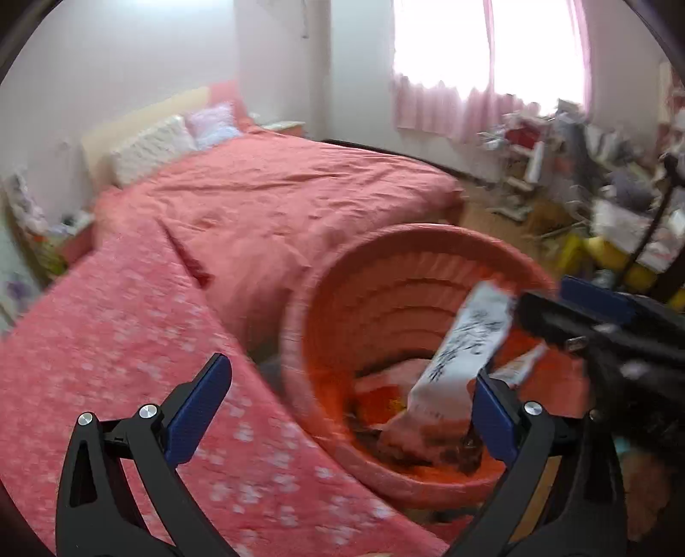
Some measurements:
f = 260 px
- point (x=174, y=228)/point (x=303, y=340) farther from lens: point (x=174, y=228)
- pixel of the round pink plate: not in this picture
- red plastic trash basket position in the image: (x=300, y=309)
